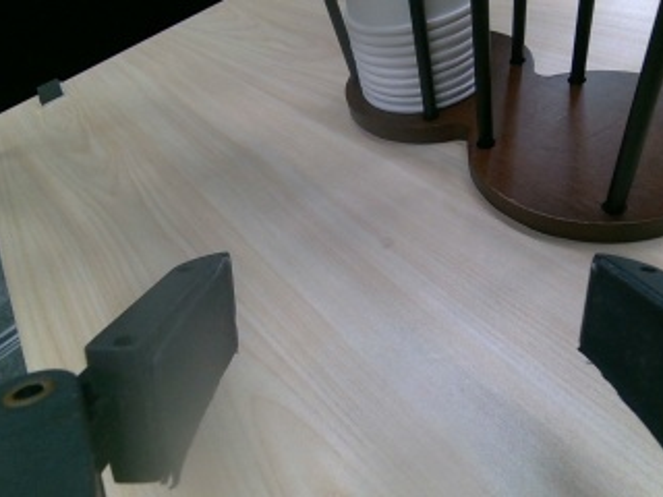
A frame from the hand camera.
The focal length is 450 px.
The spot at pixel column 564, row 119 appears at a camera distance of 8 inches.
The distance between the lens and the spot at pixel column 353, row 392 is 6 inches.
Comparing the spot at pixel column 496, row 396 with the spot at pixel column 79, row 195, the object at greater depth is the spot at pixel column 79, row 195.
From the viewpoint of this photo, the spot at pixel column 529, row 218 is 7 inches away.
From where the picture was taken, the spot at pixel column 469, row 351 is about 6 inches away.
